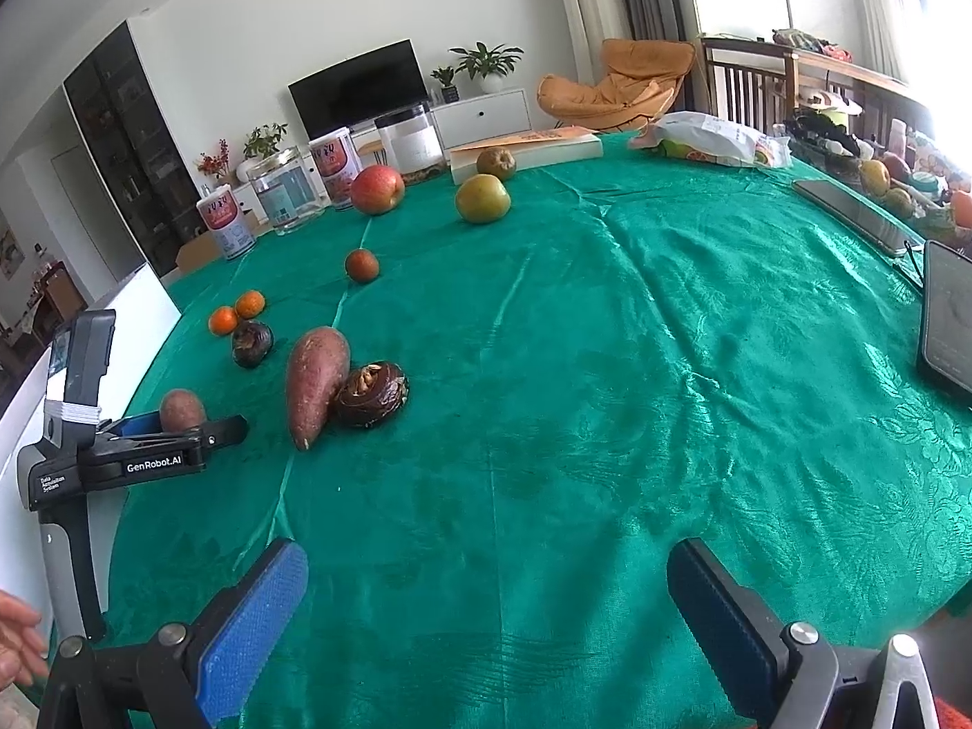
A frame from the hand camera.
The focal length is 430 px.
Relative to the camera, the book sits at a depth of 0.479 m.
Side to side, the width of the dark shrivelled fruit is about 0.047 m.
